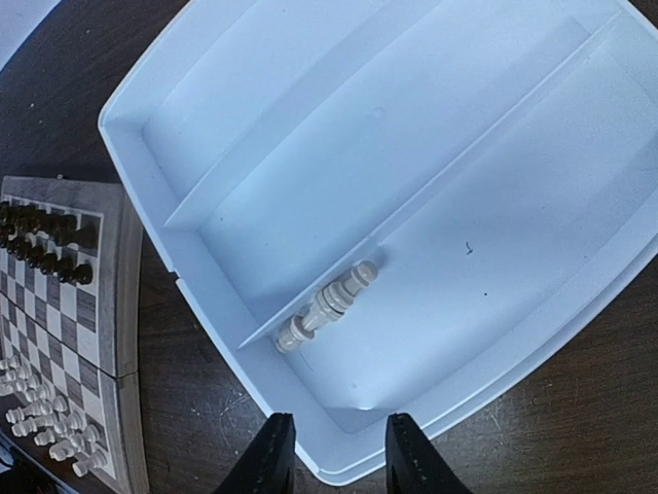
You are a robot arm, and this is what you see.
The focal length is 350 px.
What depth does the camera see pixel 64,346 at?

238mm

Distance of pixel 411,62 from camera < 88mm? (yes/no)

no

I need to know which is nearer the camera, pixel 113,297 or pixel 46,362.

pixel 113,297

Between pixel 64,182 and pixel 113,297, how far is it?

121mm

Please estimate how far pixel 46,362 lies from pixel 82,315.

112mm

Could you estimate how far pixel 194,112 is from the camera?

213mm

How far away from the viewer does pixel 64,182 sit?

236mm

